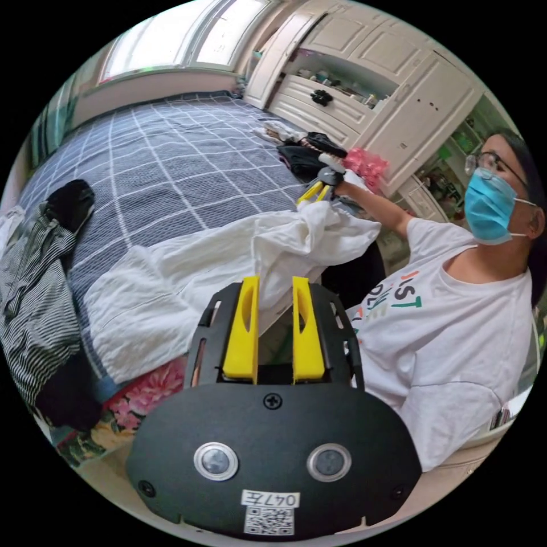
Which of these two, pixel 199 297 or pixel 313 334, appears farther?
pixel 199 297

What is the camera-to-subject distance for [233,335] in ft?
0.249

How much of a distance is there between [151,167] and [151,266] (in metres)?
0.400

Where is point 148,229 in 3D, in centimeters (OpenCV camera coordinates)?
(-29.0, -11.0, 29.0)

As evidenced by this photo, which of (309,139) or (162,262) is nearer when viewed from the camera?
(162,262)

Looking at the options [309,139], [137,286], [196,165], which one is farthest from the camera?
[309,139]

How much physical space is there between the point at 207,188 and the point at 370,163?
3.334 ft

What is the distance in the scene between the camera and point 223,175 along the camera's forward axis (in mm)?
472

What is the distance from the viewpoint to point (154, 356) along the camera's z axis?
0.200 metres

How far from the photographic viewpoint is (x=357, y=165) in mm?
812

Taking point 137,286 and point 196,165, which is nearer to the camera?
point 137,286

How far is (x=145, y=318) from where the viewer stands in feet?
0.711

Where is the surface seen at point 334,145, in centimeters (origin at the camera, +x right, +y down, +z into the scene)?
(38.7, -85.8, 79.2)

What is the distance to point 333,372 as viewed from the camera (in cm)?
6.0

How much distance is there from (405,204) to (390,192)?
16.5cm

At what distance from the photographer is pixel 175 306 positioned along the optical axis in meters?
0.253

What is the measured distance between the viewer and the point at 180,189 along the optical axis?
1.229 feet

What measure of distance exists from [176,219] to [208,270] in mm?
165

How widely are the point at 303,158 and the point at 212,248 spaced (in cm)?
66.9

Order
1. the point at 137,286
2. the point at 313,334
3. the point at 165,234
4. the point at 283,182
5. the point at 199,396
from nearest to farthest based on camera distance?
the point at 199,396
the point at 313,334
the point at 137,286
the point at 165,234
the point at 283,182

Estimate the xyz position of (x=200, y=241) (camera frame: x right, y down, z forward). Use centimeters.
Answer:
(-15.4, -7.5, 30.6)

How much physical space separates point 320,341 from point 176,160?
68.6 centimetres

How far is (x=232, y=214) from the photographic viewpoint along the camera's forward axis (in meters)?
0.407
